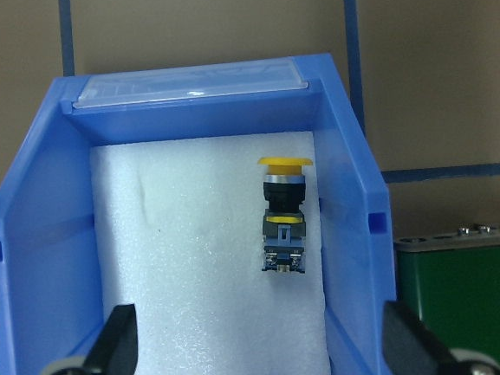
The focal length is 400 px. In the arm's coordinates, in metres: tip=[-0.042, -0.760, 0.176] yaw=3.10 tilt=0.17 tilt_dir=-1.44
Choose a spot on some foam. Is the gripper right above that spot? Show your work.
Foam: pixel (181, 205)
Spot straight below the gripper: (249, 255)
Error right in the picture ≈ -0.052 m
Error up in the picture ≈ 0.039 m
Picture right, in the arm's axes = (cos(yaw), sin(yaw)) = (cos(3.10), sin(3.10)) = (-0.999, 0.042)
Picture up, in the arm's axes = (-sin(yaw), cos(yaw)) = (-0.042, -0.999)
Move = error right × picture right + error up × picture up = -0.052 × (-0.999, 0.042) + 0.039 × (-0.042, -0.999) = (0.050, -0.041) m
New position = tip + move = (-0.042, -0.760) + (0.050, -0.041) = (0.008, -0.801) m
Distance to move = √(0.050² + (-0.041)²) = 0.065 m
Lined up (within 0.02 m)? 0.065 ≥ 0.02, so no
